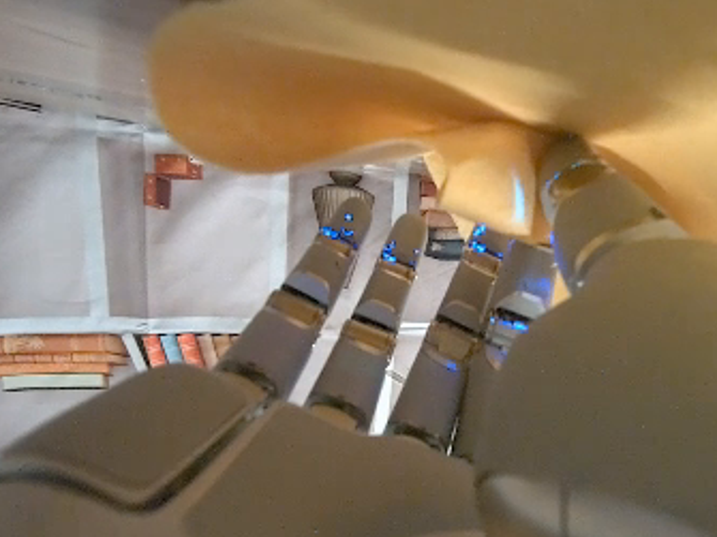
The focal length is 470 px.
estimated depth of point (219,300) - 58 cm
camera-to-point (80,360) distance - 56 cm
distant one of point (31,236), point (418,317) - point (418,317)
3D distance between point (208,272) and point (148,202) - 9 cm
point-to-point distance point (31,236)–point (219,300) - 19 cm
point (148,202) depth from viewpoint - 55 cm
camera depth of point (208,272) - 57 cm
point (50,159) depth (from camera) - 53 cm
